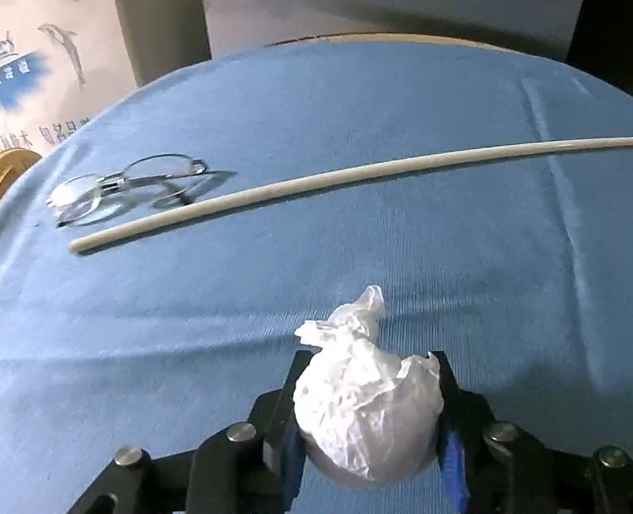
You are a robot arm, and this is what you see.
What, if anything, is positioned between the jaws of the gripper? A crumpled white bundle
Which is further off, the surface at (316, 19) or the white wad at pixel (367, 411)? The surface at (316, 19).
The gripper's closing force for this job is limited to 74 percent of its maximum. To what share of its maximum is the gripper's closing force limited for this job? 74 percent
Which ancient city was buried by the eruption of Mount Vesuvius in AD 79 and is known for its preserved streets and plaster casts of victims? Pompeii
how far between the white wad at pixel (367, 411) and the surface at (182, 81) ~37.9 centimetres.
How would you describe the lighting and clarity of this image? The lighting is moderate with soft shadows, and the image is reasonably clear though slightly soft.
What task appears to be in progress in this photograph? The gripper appears to be picking up or moving a crumpled white bundle over a blue cloth-covered surface.
